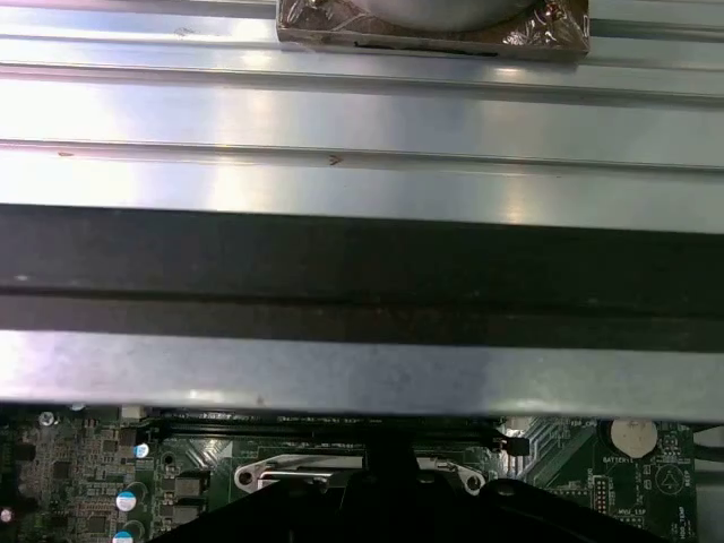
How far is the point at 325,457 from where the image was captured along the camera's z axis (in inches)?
7.24

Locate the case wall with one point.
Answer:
[362,273]

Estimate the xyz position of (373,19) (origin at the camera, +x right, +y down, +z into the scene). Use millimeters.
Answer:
(7, -129, 223)

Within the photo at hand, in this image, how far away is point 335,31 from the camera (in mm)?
222

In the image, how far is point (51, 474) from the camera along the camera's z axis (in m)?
0.180

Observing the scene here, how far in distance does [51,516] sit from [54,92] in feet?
0.646

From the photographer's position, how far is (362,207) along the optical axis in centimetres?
22.8

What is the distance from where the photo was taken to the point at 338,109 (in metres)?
0.229

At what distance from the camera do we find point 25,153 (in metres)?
0.222

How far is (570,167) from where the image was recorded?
0.232m

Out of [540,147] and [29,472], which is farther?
[540,147]

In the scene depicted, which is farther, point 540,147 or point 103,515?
point 540,147

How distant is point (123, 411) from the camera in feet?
0.546

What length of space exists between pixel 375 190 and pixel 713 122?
0.182 meters

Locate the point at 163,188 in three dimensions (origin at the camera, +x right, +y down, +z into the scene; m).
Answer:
(-0.099, -0.044, 0.225)

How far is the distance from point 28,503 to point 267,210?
159 millimetres

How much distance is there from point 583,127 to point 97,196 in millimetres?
250
